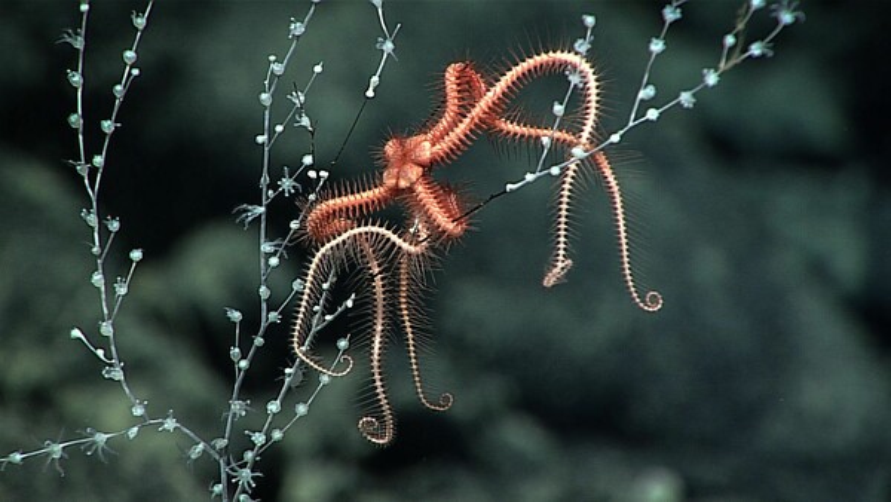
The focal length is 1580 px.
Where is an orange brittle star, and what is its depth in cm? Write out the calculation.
Location: (444, 211)
Edges: (299, 357), (587, 63)
Size in pixels = √((587 − 299)² + (357 − 63)²) = 412 px
Physical size ≈ 14.0 cm
Depth = focal length × physical size ÷ size in pixels = 1580 × 14.0 ÷ 412 = 53.7 cm
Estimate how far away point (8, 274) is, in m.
0.70
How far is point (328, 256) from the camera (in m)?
0.54
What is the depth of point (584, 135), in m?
0.52
